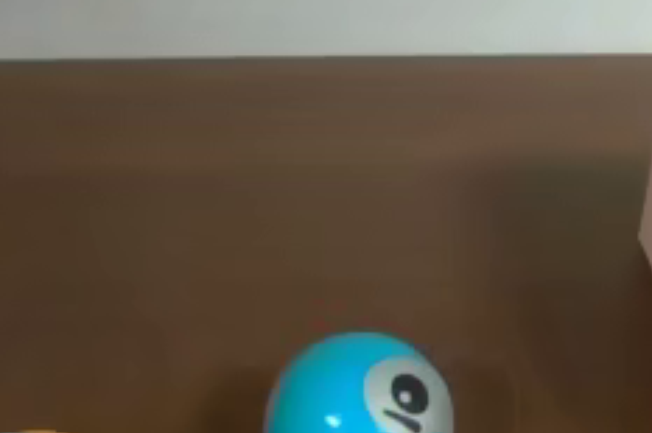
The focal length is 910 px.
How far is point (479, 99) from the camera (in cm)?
56.7
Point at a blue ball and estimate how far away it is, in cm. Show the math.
Pixel: (362, 398)
Edge pixels: (267, 427), (451, 427)
Size in the image = 451 - 267 = 184 px
Real size: about 5.5 cm
Depth = focal length * real size / size in the image = 910 * 5.5 / 184 = 27.2 cm
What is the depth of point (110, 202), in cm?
45.6
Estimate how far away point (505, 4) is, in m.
0.61
